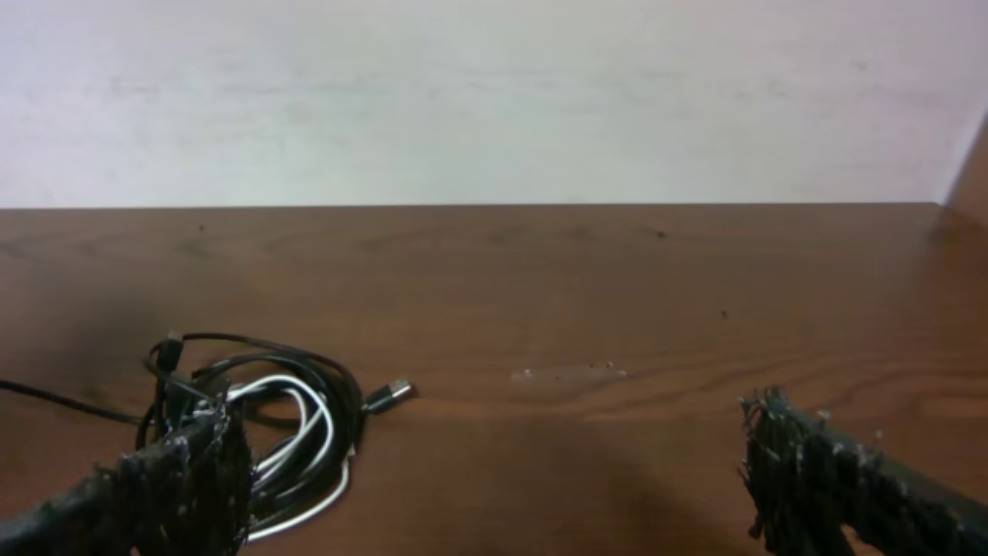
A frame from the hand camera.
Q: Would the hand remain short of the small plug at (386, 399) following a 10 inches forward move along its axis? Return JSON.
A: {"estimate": false}
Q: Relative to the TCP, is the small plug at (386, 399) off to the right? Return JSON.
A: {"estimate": false}
